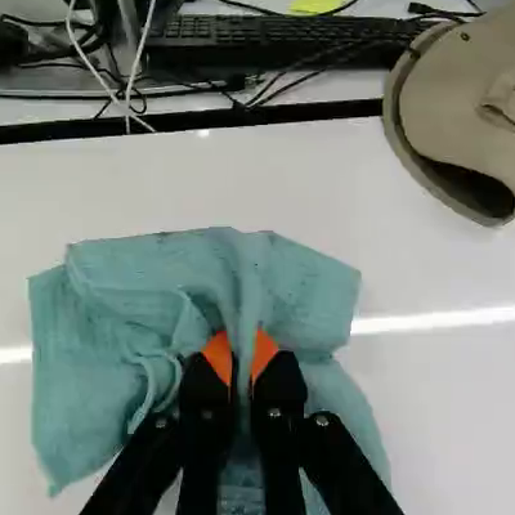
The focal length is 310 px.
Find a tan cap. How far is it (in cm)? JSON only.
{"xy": [482, 112], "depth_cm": 31.6}
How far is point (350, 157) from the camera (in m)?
0.319
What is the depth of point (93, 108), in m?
0.354
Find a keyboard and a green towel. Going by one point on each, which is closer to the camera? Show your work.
Keyboard: at (193, 41), depth ≈ 36.3 cm
Green towel: at (133, 304), depth ≈ 19.8 cm
Depths: 19.8 < 36.3
Answer: green towel
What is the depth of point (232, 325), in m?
0.173
